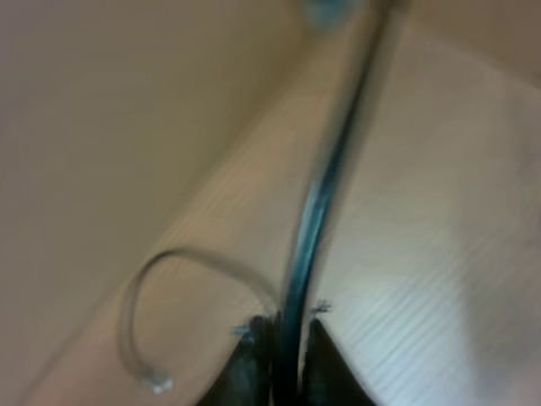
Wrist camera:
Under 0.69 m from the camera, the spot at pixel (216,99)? Yes.
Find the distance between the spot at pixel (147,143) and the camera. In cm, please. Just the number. 38.3
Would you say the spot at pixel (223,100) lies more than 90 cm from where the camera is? No.
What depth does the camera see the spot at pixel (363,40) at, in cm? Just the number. 40.7
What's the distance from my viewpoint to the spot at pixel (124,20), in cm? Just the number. 29.6
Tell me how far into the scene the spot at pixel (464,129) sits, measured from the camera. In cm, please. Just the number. 33.1
